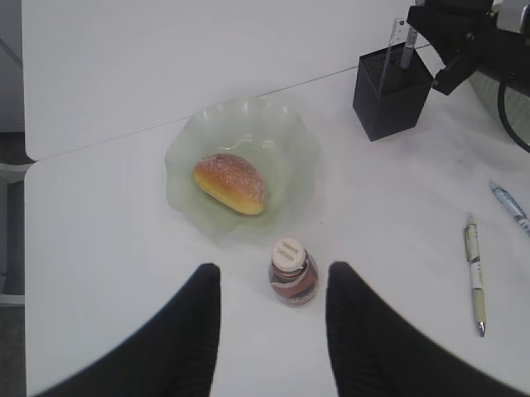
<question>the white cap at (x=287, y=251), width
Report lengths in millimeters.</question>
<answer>31</answer>
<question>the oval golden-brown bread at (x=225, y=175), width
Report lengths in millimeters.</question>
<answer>66</answer>
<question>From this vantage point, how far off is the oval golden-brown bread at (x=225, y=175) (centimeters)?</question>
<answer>54.2</answer>
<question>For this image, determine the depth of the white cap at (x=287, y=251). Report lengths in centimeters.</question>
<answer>38.5</answer>
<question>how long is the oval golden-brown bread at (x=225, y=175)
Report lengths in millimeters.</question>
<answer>105</answer>
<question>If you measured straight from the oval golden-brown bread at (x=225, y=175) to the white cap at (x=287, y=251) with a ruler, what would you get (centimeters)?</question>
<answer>18.9</answer>
